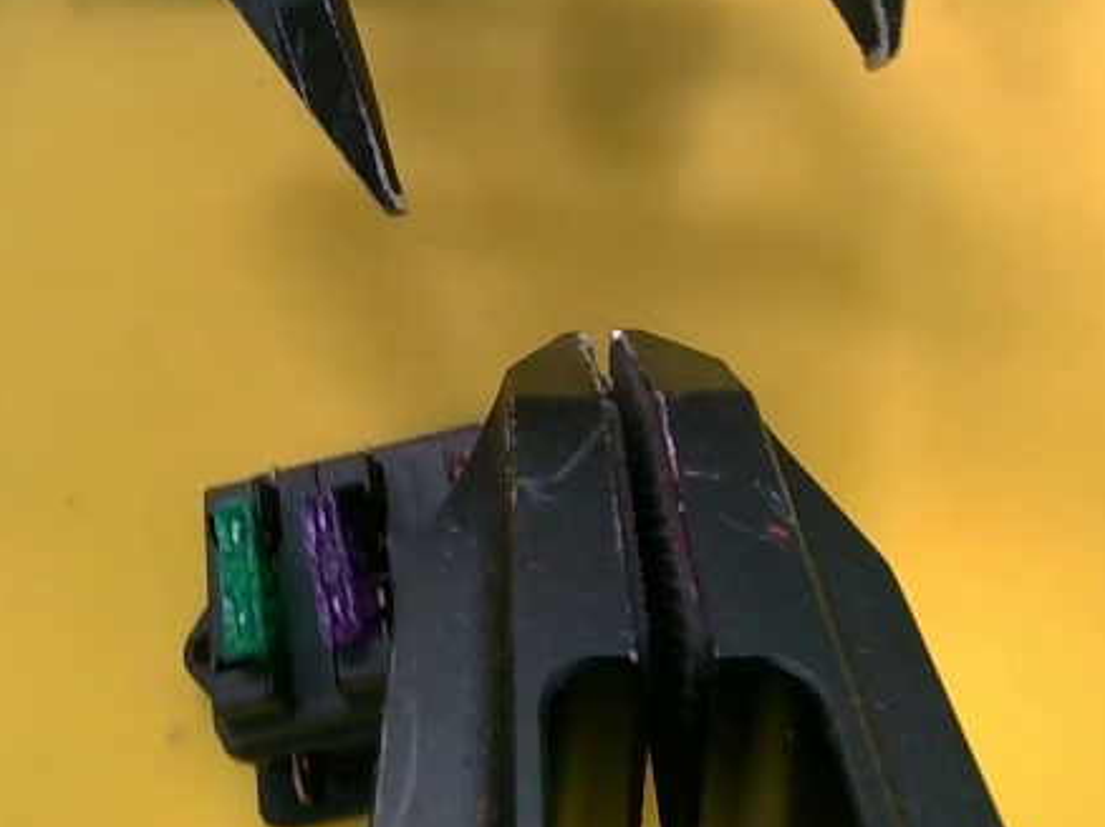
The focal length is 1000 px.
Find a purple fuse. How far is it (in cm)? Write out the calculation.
Location: (346, 591)
Edge pixels: (326, 492), (354, 643)
Apparent span = sqrt((354 - 326)^2 + (643 - 492)^2) = 154 px
Actual span: about 2.1 cm
Distance = focal length * actual span / apparent span = 1000 * 2.1 / 154 = 13.6 cm
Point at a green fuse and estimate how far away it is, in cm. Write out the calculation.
Location: (245, 568)
Edge pixels: (239, 499), (251, 660)
Apparent span = sqrt((251 - 239)^2 + (660 - 499)^2) = 161 px
Actual span: about 2.2 cm
Distance = focal length * actual span / apparent span = 1000 * 2.2 / 161 = 13.7 cm
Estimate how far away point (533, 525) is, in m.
0.067
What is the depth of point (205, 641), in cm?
14.1
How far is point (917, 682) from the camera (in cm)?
6.1
